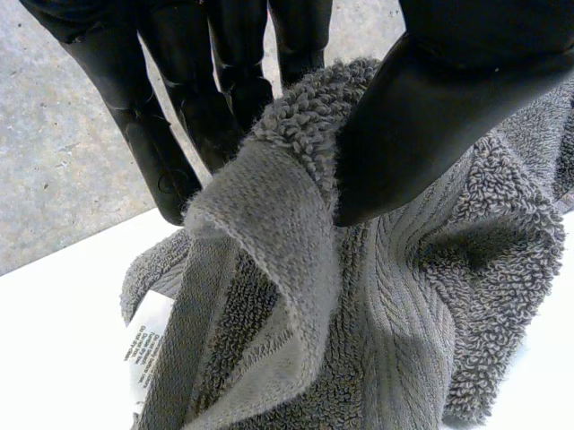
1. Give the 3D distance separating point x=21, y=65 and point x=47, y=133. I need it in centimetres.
approx 9.7 cm
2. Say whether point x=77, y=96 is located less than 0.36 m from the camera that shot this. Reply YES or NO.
NO
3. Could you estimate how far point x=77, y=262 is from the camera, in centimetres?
Depth: 48.2 cm.
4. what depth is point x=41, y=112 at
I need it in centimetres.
That's 52.0 cm.
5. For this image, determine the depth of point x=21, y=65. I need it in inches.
I'd say 19.7 in.
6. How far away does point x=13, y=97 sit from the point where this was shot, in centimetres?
I'd estimate 50.1 cm.
